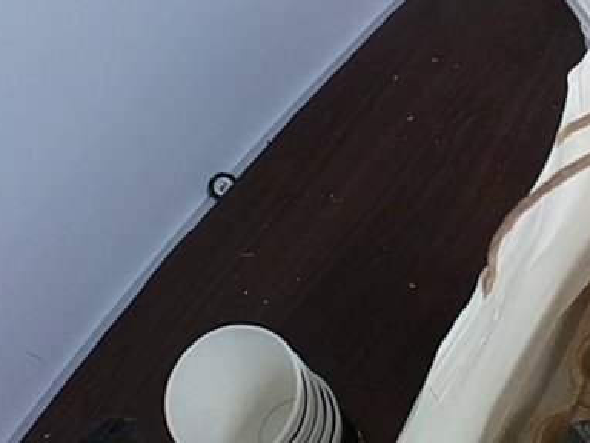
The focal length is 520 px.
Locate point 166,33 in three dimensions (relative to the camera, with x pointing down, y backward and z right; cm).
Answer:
(-21.4, -56.0, -15.2)

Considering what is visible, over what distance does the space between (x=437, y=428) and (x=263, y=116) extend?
574 mm

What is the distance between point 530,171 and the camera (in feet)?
1.61

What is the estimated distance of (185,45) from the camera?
0.58 meters

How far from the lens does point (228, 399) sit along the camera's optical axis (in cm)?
34.0

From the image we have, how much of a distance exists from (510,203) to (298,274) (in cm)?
22.8

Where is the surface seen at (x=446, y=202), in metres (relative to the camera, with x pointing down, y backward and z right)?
(-0.019, -0.513, 0.155)

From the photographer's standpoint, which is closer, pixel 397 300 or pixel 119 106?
pixel 397 300

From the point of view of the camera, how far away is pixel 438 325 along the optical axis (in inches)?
17.37

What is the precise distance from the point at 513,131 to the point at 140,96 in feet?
1.39

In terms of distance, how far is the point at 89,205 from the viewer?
1.878 ft

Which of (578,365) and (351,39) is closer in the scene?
(578,365)

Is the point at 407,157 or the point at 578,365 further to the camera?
the point at 407,157

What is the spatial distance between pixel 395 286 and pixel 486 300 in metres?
0.31

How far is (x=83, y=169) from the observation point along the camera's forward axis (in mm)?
551

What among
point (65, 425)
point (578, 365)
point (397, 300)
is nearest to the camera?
point (578, 365)

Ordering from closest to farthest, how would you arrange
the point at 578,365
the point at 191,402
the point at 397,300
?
1. the point at 191,402
2. the point at 578,365
3. the point at 397,300

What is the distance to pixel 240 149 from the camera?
2.285 feet

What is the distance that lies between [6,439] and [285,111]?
0.59 metres

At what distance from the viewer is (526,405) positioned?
14.04 inches

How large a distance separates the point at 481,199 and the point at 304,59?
35.1cm

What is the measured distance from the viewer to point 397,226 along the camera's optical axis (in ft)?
1.71

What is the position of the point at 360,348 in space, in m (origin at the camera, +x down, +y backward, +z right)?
(0.116, -0.460, 0.058)
